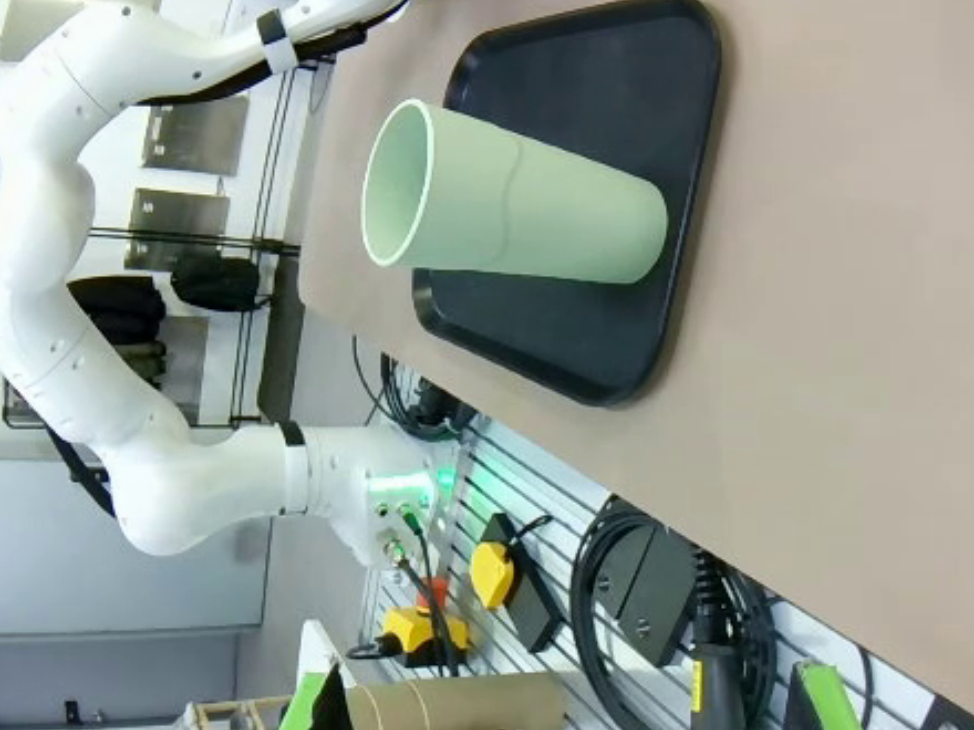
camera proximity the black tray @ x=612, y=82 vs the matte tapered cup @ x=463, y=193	the matte tapered cup
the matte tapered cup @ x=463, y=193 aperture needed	0.073 meters
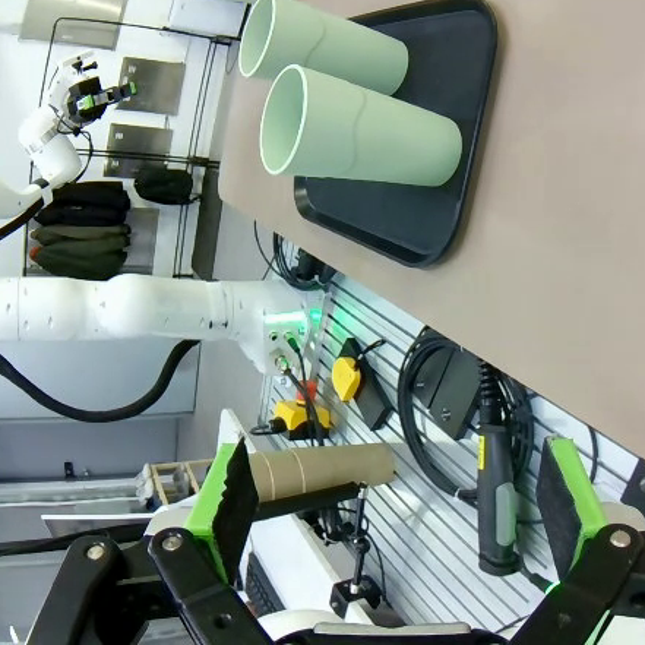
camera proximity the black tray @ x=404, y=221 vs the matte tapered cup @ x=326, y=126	the matte tapered cup
